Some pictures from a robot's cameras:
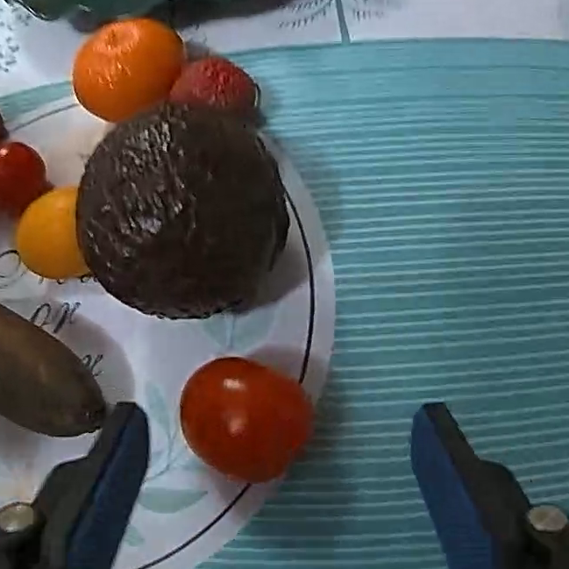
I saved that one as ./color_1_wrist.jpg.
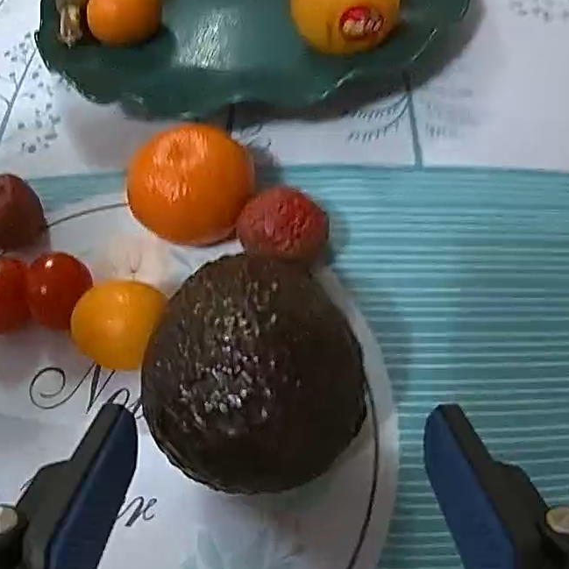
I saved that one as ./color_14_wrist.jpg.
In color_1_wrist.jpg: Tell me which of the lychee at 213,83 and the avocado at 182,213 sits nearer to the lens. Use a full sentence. Looking at the lychee at 213,83 and the avocado at 182,213, the camera sits closer to the avocado.
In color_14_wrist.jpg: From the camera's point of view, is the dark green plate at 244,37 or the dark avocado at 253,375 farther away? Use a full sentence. Of the dark avocado at 253,375 and the dark green plate at 244,37, the more remote from the camera is the dark green plate.
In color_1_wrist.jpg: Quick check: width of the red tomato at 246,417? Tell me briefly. Measured across, the red tomato at 246,417 comes to 0.035 meters.
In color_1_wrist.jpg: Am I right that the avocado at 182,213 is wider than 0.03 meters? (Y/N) Y.
